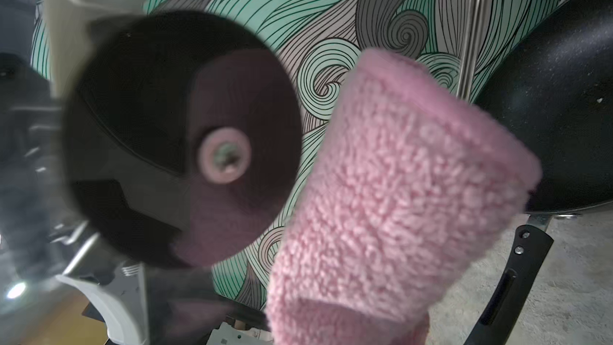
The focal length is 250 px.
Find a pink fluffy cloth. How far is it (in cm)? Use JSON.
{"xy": [423, 179], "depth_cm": 5.0}
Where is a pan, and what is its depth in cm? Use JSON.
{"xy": [572, 92], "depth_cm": 36.8}
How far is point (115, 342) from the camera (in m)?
0.311
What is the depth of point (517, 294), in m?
0.255
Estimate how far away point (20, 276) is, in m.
0.096
